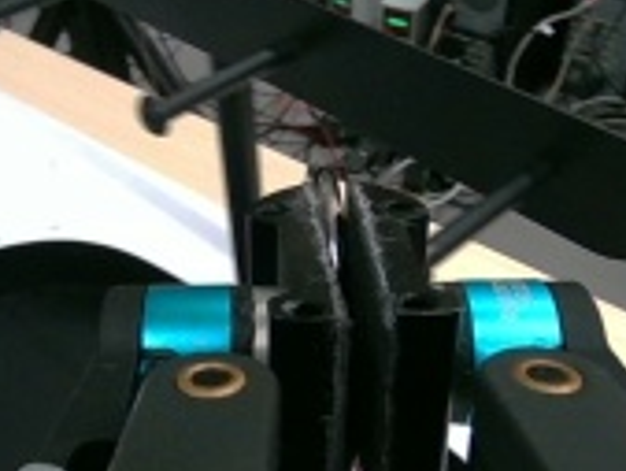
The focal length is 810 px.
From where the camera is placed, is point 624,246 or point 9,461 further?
point 9,461

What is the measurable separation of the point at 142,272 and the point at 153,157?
0.442 ft

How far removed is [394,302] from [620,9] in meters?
1.61

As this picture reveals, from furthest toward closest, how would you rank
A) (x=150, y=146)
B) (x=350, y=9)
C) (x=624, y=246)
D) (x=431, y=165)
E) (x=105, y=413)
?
1. (x=350, y=9)
2. (x=150, y=146)
3. (x=431, y=165)
4. (x=624, y=246)
5. (x=105, y=413)

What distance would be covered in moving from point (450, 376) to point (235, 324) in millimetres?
24

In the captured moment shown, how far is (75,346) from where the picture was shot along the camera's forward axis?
35.6cm

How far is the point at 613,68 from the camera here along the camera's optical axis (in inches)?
63.23

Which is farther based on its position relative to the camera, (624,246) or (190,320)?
(624,246)

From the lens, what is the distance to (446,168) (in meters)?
0.17

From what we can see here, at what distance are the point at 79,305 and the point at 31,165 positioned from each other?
12.8 cm

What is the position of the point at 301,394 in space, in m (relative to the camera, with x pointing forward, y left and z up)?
(0.085, 0.001, -0.017)

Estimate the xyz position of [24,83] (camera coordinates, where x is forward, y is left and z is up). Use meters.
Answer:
(0.549, 0.198, 0.103)

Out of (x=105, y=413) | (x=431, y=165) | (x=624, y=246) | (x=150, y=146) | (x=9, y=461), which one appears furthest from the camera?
(x=150, y=146)

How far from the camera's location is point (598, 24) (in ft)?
5.17

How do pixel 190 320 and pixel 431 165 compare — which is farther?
pixel 431 165

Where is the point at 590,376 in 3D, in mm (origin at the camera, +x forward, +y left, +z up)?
(75, -26, -13)

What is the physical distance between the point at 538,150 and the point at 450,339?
0.08 m

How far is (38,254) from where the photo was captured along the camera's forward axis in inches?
14.41

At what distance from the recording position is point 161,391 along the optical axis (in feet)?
0.23

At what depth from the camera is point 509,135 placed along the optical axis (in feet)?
0.51

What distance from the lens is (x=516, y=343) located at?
8.9 cm

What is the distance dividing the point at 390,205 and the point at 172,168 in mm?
367

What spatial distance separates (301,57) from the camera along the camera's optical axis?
18.5 cm
